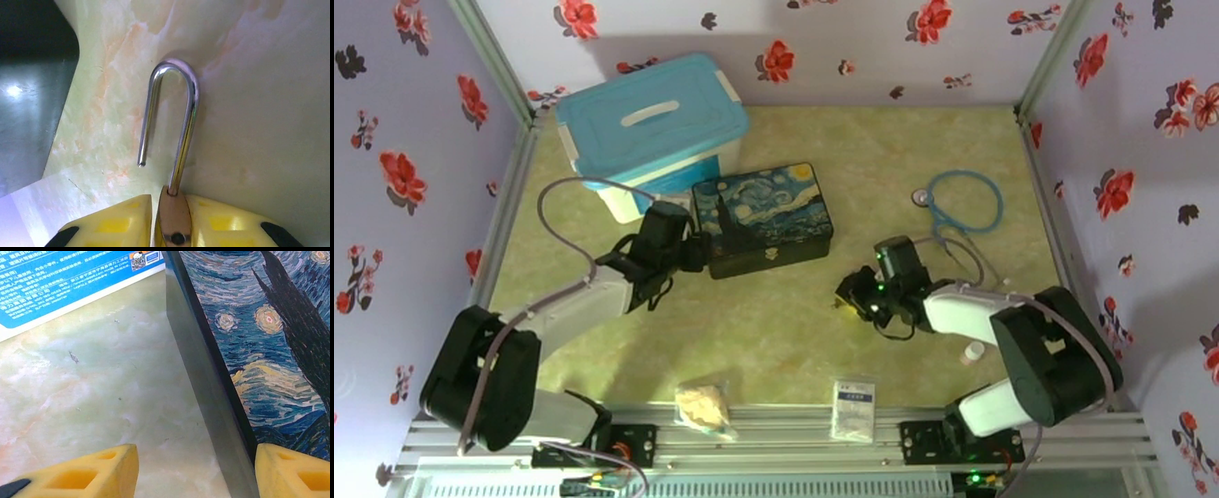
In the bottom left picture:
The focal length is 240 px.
[request] Estimate the straight-line distance from the gripper tips to the painted starry-night tin box at 304,341. (in centimetres)
[reply] The gap from the gripper tips to the painted starry-night tin box at 304,341 is around 6.9 cm.
